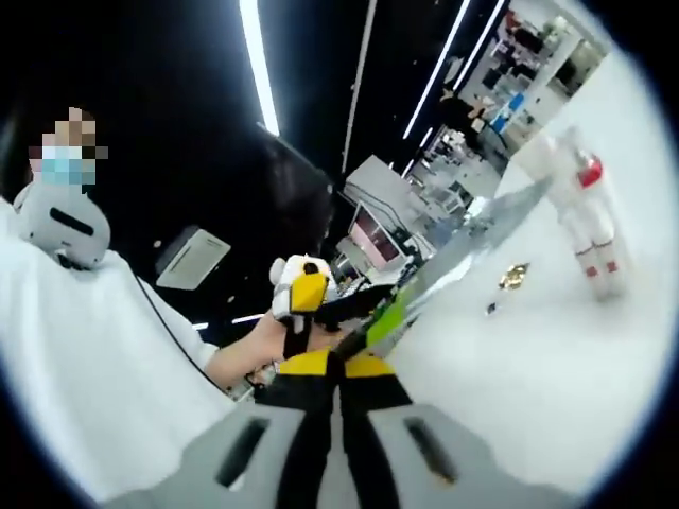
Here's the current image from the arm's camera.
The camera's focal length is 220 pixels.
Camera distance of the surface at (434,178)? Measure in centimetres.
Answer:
321
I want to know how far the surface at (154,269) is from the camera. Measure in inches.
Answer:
77
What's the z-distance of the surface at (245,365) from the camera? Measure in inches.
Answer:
12
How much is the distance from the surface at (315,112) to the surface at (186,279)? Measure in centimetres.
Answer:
295
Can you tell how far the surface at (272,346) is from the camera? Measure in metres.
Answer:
0.27
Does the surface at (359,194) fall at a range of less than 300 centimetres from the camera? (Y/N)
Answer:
N
